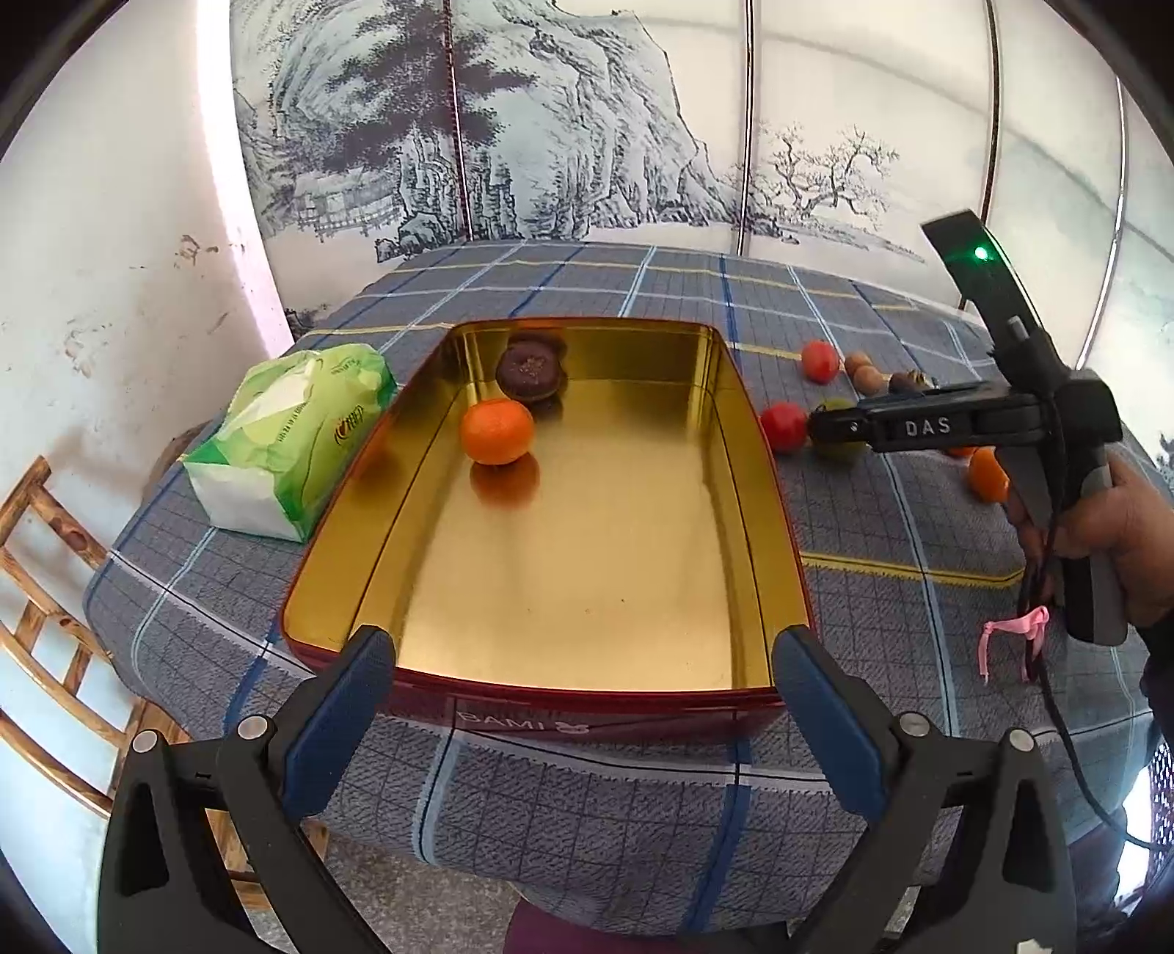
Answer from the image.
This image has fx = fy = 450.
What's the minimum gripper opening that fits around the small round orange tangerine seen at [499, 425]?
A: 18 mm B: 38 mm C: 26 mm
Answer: B: 38 mm
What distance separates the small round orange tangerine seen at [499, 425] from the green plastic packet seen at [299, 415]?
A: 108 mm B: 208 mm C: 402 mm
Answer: A: 108 mm
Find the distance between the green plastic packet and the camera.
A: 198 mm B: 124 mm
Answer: A: 198 mm
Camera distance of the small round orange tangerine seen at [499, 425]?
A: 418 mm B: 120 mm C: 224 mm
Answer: C: 224 mm
